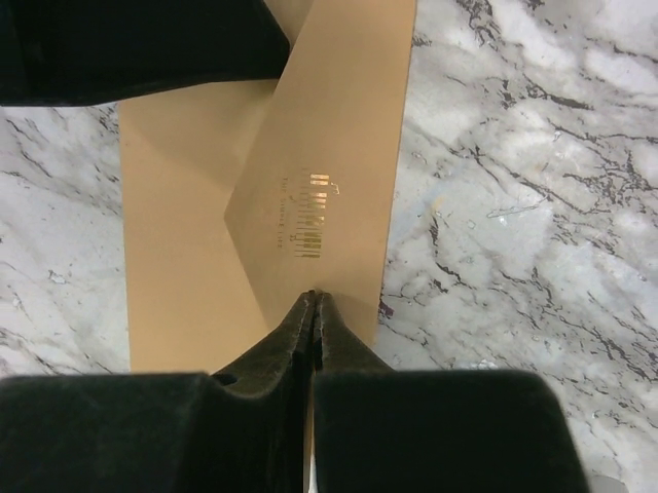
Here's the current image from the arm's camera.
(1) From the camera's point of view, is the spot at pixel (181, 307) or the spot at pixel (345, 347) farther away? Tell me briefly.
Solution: Farther: the spot at pixel (181, 307)
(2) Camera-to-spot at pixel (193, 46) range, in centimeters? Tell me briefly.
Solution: Close to 11.0 cm.
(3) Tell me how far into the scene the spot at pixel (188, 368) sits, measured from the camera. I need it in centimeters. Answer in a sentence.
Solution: The depth is 18.7 cm.
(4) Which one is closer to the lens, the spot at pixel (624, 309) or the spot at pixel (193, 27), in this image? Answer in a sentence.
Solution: The spot at pixel (193, 27) is the nearer one.
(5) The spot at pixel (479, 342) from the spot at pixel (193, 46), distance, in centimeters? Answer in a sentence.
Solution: That's roughly 13.9 cm.
